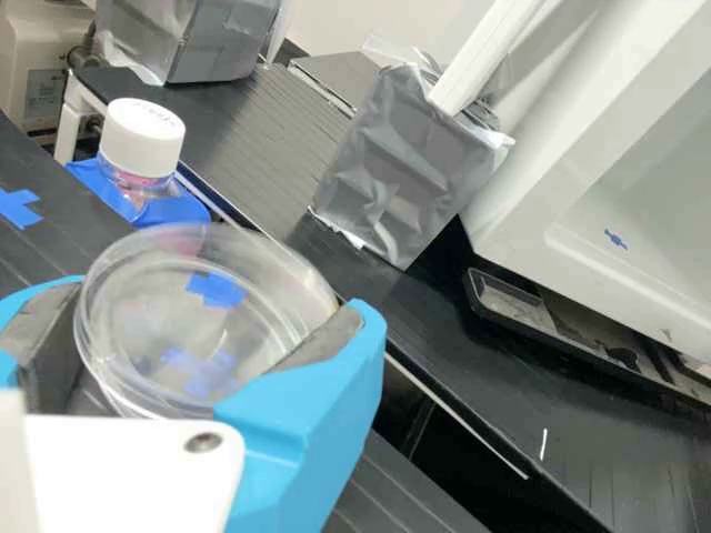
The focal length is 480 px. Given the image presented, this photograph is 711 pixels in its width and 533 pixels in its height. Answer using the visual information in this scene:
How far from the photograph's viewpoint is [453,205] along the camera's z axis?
1.056 feet

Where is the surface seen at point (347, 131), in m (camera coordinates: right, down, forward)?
(-0.008, -0.090, 0.322)

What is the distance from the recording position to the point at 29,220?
0.703 feet

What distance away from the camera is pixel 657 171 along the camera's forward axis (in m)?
0.616

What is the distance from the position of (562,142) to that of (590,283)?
0.125m

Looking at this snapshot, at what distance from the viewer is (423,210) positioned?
1.080ft

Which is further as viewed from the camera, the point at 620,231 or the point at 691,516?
the point at 620,231

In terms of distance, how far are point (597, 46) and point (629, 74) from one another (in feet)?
0.144

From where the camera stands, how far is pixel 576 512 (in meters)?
0.277

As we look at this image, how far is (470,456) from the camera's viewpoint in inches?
11.48

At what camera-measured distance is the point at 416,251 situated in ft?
1.135

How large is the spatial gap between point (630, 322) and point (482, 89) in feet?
0.743

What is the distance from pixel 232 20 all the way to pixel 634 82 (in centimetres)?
29.7

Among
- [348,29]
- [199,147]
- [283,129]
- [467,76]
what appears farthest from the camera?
[348,29]

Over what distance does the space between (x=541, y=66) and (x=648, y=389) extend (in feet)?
0.868

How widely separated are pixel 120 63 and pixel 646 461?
49.5cm

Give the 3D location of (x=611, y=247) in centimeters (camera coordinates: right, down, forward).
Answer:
(21.4, -1.7, 41.6)

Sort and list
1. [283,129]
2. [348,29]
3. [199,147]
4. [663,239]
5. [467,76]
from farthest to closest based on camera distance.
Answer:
[348,29], [663,239], [283,129], [199,147], [467,76]

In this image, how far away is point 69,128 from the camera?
361 millimetres

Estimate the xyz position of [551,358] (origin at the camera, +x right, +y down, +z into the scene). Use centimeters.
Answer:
(14.8, 7.1, 37.7)

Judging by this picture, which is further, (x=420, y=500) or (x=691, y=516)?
(x=691, y=516)

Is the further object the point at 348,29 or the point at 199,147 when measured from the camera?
the point at 348,29

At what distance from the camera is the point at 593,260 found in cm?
35.9
